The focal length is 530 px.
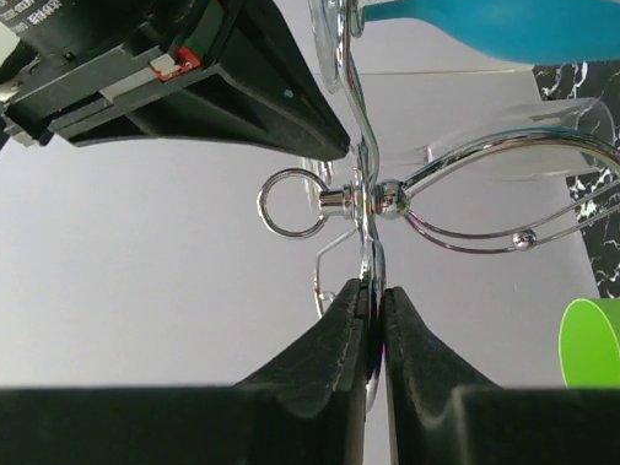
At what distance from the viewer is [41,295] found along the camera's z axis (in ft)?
2.074

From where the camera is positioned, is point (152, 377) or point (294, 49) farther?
point (152, 377)

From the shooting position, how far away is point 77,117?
226mm

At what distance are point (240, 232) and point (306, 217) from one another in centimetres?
8.2

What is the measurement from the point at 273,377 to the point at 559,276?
24.63 inches

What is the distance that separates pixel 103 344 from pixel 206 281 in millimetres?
125

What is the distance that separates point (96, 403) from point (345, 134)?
0.220 m

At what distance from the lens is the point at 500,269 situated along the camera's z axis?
631 millimetres

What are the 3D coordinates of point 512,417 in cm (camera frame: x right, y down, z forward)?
(1.2, 1.1, 3.1)

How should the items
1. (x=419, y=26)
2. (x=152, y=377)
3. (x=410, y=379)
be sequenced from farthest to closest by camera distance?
(x=419, y=26) > (x=152, y=377) > (x=410, y=379)

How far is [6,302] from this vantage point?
2.063 feet

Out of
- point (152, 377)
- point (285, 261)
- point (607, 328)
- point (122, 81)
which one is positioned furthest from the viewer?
point (285, 261)

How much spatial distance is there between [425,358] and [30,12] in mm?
181

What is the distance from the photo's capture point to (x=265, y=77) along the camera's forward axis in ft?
0.719

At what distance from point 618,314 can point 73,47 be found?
1.044 feet

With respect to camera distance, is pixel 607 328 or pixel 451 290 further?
pixel 451 290

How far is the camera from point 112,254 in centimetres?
65.2

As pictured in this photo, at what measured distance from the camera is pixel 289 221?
0.670 meters

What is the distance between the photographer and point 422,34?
0.707 m

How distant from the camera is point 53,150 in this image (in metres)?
0.711

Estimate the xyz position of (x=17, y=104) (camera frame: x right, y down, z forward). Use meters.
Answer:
(-0.113, -0.050, 0.224)

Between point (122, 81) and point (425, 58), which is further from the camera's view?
point (425, 58)

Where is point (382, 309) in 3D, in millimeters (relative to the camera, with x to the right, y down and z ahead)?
(18, 19, 129)
